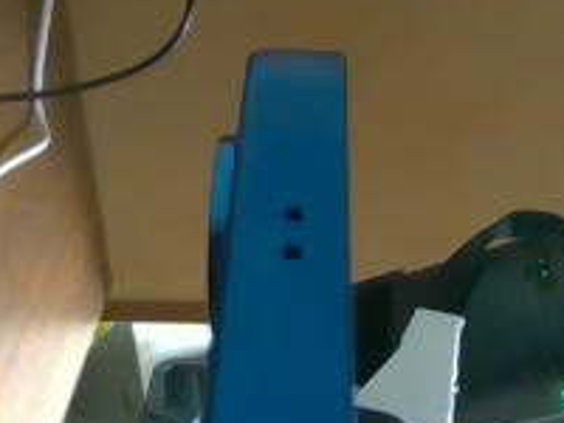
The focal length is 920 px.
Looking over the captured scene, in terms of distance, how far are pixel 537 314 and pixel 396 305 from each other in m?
0.052

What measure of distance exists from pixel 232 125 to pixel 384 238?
20.5 centimetres

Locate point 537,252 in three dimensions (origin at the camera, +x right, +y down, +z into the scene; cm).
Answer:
(7.7, 1.2, 27.7)

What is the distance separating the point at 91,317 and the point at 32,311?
0.609ft

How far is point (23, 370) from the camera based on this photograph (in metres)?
0.785

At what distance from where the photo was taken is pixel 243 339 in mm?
86

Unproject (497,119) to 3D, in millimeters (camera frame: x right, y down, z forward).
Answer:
(216, -92, 914)

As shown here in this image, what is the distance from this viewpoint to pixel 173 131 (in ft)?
3.231

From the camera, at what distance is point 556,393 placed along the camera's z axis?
26.3cm

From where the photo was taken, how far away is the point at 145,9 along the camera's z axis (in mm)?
924

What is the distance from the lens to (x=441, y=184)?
95.7cm

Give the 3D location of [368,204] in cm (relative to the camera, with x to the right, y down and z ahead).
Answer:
(9.2, -0.8, 98.1)

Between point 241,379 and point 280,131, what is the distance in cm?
3.4

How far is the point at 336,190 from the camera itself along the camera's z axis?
10.0 centimetres

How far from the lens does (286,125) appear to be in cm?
10.7

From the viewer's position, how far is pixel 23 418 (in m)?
0.783
